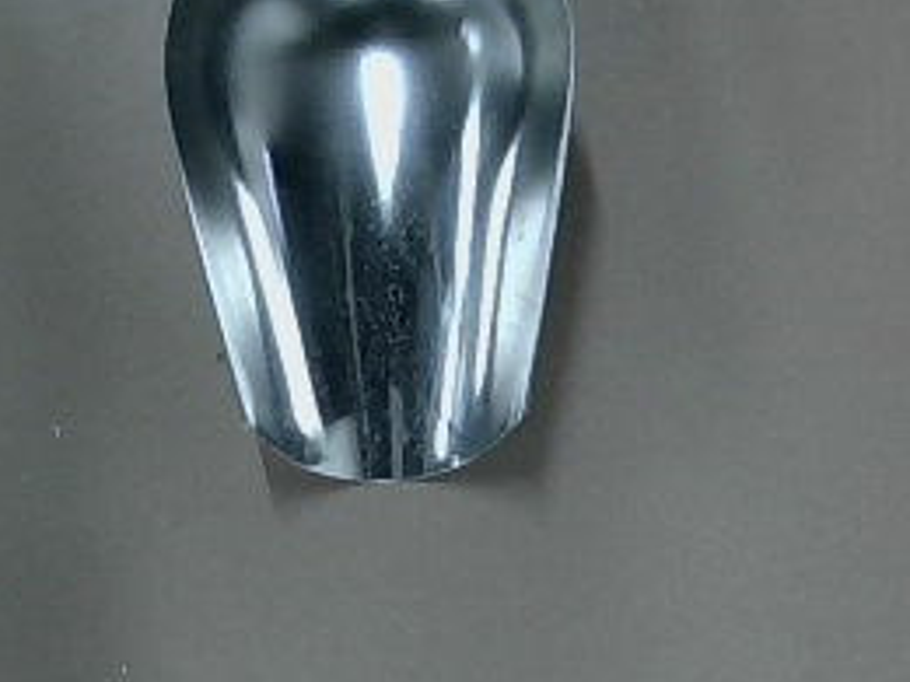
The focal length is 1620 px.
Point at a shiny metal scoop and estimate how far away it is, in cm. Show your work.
Position in the image: (365, 19)
Edge pixels: (166, 52), (568, 52)
Span in pixels = 568 - 166 = 402 px
Actual span ≈ 9.5 cm
Distance = focal length * actual span / span in pixels = 1620 * 9.5 / 402 = 38.3 cm
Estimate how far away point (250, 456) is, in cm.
41.2
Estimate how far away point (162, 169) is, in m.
0.420
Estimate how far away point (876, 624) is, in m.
0.397
